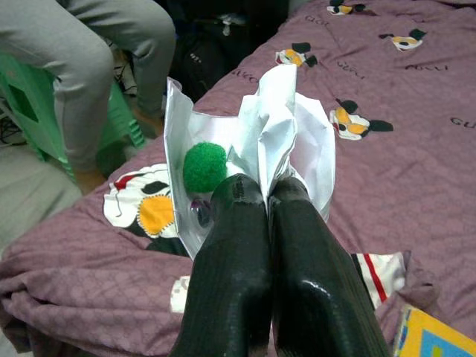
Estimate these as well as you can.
the green pompom seen at 204,166 distance from lens: 4 in
the crumpled white wrapper seen at 286,126 distance from viewpoint: 3 in
